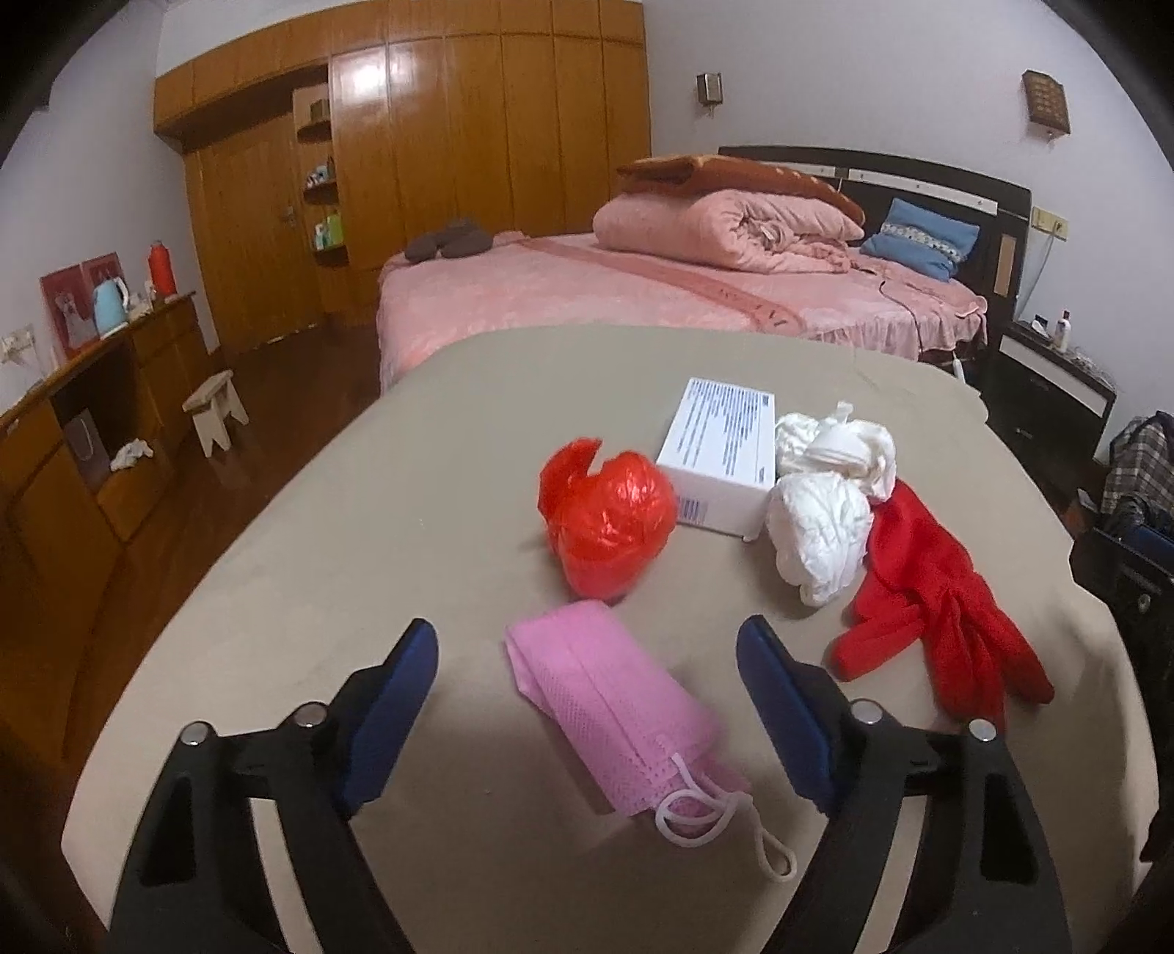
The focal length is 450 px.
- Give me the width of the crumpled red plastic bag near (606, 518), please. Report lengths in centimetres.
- 5.3 centimetres.
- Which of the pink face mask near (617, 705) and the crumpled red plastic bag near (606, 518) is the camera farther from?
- The crumpled red plastic bag.
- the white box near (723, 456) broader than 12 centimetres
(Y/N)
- N.
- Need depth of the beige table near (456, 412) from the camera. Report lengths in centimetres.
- 31.9 centimetres.
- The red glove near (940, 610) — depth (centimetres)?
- 14.3 centimetres.
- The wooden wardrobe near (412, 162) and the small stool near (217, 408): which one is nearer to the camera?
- The small stool.
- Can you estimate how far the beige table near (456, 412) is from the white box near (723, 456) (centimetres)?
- 20.3 centimetres.
